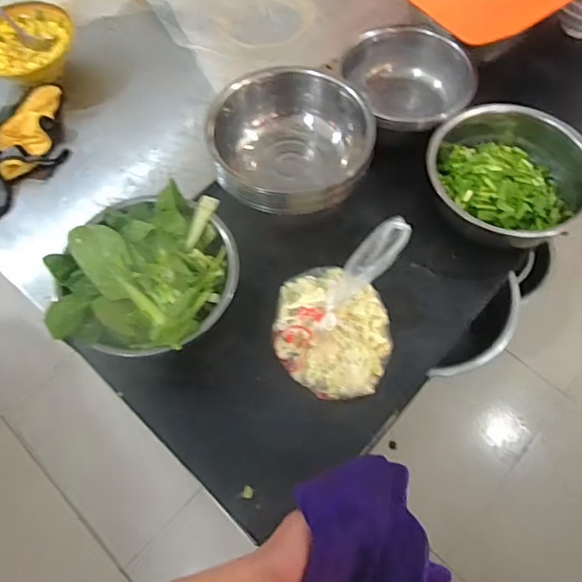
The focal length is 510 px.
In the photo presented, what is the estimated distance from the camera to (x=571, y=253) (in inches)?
58.17

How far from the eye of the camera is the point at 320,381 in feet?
2.363

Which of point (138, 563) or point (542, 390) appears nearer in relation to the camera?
point (138, 563)

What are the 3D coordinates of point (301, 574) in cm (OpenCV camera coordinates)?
(0.8, 21.9, 39.7)

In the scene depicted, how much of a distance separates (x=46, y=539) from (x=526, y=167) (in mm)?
1381

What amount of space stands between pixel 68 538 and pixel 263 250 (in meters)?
0.981

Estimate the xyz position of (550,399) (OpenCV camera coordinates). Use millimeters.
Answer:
(745, 312, 1463)

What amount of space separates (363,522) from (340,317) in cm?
34.5

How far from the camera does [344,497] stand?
408mm

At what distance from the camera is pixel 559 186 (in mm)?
826

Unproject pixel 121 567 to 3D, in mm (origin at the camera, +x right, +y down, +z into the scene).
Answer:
(-419, 682, 1275)

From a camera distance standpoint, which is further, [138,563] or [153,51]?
[138,563]

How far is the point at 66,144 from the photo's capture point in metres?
0.946

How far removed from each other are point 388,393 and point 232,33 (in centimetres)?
75.8

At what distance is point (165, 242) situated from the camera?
0.730 meters

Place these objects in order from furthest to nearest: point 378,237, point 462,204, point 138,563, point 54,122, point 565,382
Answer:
1. point 565,382
2. point 138,563
3. point 54,122
4. point 462,204
5. point 378,237

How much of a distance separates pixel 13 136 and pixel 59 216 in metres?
0.158

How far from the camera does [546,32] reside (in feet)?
3.291

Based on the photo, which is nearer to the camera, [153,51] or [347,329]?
[347,329]

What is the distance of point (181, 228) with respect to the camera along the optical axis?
747 mm

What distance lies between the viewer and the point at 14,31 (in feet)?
3.206

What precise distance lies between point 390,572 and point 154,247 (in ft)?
1.632

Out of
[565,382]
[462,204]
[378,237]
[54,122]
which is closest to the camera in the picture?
[378,237]
